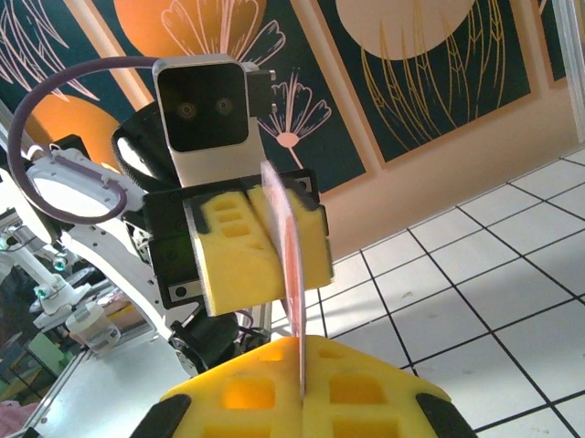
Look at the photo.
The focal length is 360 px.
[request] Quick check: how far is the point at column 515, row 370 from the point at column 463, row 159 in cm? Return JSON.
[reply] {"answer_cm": 48.3}
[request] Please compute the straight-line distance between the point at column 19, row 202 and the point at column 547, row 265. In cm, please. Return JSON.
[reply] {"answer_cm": 65.5}
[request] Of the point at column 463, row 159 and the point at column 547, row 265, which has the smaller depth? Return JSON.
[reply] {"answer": "point at column 547, row 265"}
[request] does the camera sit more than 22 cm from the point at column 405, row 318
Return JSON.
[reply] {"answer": true}
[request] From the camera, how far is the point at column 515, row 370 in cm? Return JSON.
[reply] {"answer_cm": 36.8}
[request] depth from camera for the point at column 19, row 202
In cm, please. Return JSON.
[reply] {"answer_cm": 41.7}
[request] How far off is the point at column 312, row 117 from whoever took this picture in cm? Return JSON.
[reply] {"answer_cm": 70.4}
